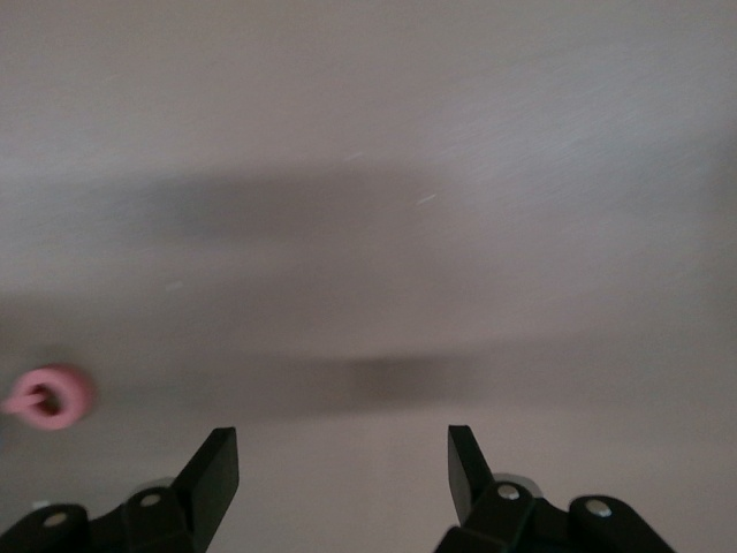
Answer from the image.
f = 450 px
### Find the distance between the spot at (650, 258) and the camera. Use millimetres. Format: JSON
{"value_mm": 195}

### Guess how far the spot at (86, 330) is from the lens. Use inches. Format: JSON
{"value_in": 8.6}

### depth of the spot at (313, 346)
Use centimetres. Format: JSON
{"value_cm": 21.2}

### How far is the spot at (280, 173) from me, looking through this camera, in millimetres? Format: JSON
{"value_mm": 196}

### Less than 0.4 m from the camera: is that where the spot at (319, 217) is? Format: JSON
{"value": true}

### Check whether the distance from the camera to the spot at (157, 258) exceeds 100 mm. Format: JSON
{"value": true}

